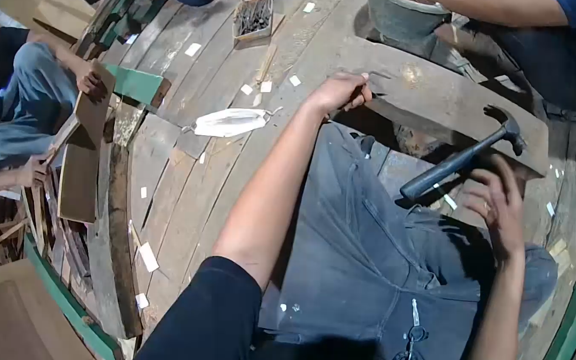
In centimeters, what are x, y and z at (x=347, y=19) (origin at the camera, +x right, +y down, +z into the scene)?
(16.4, -50.3, 68.3)

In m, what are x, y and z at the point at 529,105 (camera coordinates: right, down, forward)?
(0.727, -0.247, 0.518)

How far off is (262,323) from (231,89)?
1.995 ft

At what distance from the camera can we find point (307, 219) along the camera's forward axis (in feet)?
1.240

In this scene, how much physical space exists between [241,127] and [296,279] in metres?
0.428

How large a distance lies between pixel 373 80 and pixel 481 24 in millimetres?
620

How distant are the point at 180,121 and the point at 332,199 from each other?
564 mm

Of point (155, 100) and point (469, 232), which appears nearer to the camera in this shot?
point (469, 232)

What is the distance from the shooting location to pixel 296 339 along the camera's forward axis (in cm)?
34.4

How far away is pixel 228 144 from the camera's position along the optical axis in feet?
2.247

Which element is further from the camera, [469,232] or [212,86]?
[212,86]

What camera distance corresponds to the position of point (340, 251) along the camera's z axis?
0.366 metres

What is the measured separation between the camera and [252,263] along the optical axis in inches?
10.52

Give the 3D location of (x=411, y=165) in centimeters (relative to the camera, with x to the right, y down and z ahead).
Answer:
(30.5, -3.8, 59.8)

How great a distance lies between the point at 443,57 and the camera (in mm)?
614

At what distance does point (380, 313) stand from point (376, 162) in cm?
36.3

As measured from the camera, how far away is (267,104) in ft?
2.246

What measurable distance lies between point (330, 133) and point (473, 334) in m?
0.413

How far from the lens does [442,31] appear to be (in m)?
0.612

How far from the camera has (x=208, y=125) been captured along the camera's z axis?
675mm

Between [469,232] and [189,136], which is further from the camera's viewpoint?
[189,136]
